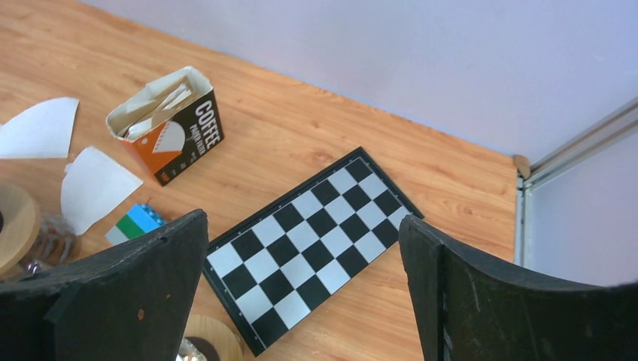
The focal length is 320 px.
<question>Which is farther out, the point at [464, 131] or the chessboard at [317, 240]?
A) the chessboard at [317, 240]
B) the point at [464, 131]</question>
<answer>B</answer>
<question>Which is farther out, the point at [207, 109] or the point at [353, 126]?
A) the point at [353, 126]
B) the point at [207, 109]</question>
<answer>A</answer>
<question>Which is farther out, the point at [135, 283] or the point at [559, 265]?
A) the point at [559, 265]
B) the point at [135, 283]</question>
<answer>A</answer>
